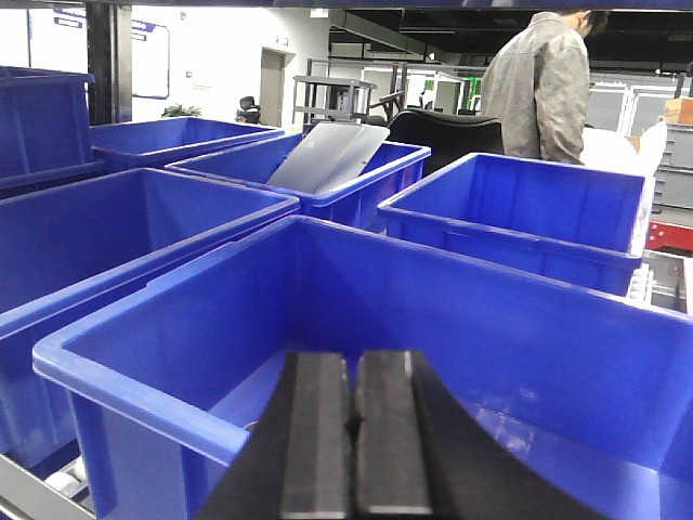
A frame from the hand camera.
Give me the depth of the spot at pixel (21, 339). 16.5 in.
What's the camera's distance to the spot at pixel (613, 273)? 24.2 in.
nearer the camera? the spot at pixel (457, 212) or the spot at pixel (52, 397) The spot at pixel (52, 397).
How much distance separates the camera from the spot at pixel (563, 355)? 21.1 in.
